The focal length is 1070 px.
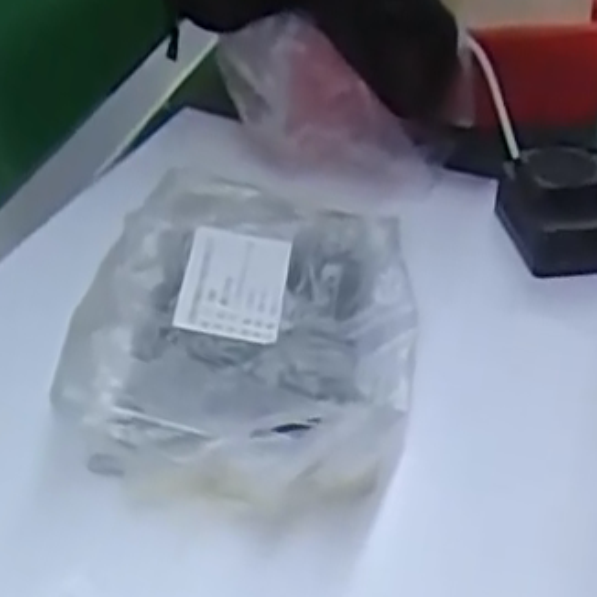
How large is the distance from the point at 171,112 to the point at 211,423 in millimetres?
351

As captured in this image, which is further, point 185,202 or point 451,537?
point 451,537

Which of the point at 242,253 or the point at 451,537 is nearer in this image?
the point at 242,253

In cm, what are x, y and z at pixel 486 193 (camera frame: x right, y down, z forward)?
(11.5, -6.4, 66.1)

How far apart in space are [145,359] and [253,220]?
0.115m

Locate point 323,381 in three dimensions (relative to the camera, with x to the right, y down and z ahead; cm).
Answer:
(1.1, 3.8, 48.1)

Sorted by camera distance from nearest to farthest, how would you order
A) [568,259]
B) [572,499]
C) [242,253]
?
[242,253] → [568,259] → [572,499]

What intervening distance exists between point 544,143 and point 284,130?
0.157m

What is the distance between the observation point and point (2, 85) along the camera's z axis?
4.484 ft

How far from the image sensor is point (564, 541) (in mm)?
752

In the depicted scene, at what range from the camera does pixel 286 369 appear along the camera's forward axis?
19.27 inches

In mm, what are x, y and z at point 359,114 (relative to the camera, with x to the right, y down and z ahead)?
(37, -111, 658)

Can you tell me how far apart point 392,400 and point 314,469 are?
0.058m

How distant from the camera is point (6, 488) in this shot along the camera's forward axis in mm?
450

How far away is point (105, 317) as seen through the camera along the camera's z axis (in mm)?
486

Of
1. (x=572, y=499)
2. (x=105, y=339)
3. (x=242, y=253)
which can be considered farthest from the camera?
(x=572, y=499)

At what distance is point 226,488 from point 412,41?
34.8cm

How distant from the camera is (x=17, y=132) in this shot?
1394 mm

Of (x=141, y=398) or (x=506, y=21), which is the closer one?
(x=141, y=398)

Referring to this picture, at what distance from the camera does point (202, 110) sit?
731 millimetres

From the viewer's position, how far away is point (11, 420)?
0.468 meters

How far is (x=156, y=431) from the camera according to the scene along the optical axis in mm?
430

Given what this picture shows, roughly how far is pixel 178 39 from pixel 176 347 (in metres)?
0.278
